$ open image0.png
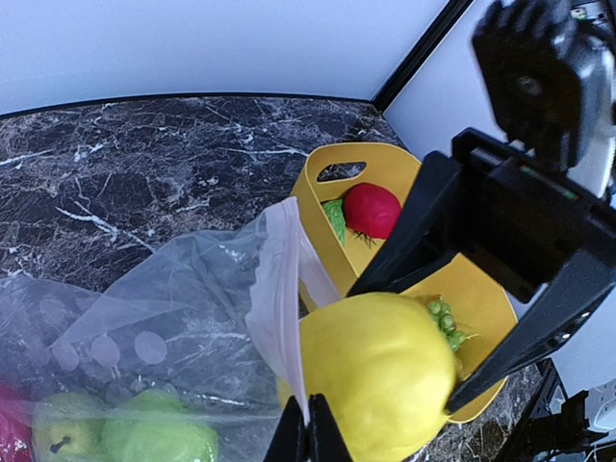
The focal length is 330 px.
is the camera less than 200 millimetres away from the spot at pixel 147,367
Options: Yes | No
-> No
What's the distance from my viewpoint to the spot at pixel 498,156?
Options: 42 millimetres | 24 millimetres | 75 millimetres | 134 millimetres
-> 134 millimetres
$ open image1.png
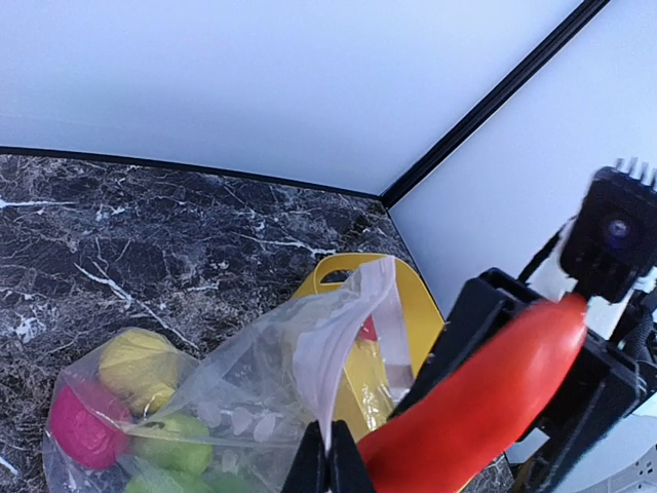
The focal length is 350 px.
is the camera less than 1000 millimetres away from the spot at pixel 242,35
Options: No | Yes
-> Yes
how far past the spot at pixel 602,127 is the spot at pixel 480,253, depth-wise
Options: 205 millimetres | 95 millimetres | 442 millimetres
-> 205 millimetres
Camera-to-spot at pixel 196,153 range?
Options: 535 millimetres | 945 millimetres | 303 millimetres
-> 535 millimetres
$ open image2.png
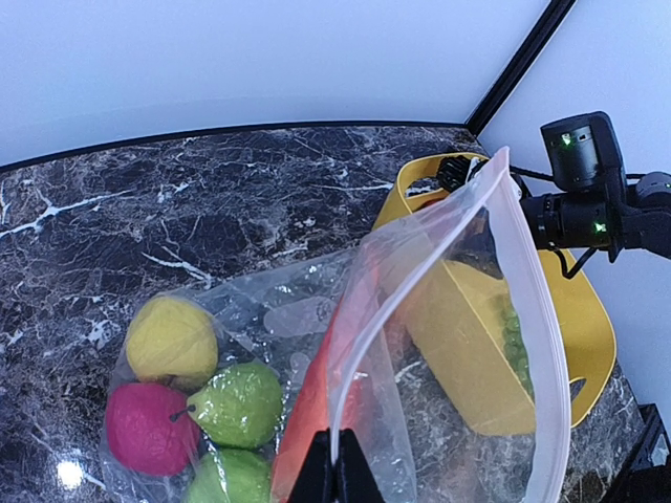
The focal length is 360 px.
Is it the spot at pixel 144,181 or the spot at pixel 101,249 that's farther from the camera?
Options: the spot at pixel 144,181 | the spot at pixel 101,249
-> the spot at pixel 144,181
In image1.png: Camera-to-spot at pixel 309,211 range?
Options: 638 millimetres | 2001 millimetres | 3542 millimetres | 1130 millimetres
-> 638 millimetres
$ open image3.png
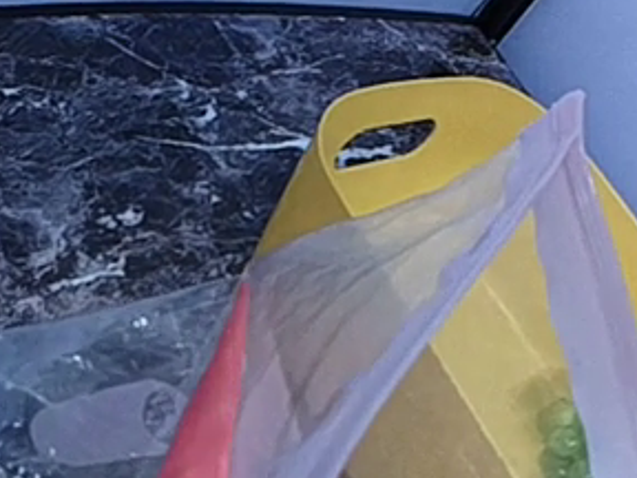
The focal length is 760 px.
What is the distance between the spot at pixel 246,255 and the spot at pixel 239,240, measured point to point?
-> 11 millimetres
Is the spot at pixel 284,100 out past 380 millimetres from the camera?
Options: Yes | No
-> Yes
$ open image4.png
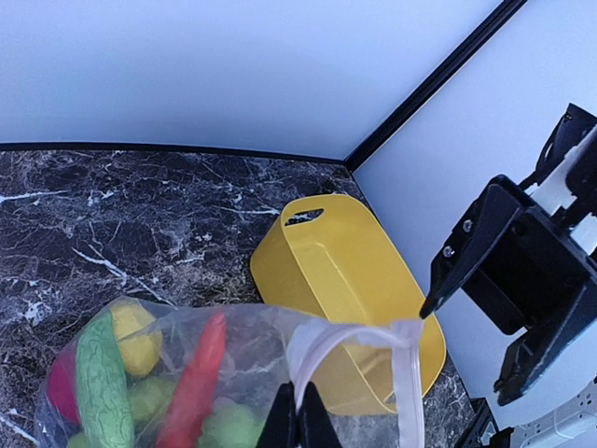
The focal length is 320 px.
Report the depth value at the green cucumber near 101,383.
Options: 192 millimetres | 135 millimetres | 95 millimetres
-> 192 millimetres
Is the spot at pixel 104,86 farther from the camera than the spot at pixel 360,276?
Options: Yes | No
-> No
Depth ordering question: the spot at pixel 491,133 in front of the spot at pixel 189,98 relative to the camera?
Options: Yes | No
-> No
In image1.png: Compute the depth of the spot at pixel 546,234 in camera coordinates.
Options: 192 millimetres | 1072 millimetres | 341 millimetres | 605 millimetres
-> 605 millimetres
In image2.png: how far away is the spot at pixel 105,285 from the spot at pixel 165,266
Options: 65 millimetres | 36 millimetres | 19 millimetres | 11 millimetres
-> 65 millimetres
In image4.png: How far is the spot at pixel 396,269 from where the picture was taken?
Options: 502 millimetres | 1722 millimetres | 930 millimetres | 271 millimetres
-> 502 millimetres
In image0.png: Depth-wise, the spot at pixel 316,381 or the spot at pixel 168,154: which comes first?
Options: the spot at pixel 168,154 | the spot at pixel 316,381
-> the spot at pixel 316,381
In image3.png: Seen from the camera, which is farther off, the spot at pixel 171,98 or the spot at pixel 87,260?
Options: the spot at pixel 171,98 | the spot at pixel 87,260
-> the spot at pixel 171,98
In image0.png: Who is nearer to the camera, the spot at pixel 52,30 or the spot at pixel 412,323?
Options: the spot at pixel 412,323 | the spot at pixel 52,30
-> the spot at pixel 412,323
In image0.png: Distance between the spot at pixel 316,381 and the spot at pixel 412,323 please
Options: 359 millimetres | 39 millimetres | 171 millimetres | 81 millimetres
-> 39 millimetres
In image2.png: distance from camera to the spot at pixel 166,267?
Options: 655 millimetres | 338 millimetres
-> 338 millimetres
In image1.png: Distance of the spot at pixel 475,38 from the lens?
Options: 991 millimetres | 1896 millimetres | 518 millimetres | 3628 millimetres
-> 518 millimetres
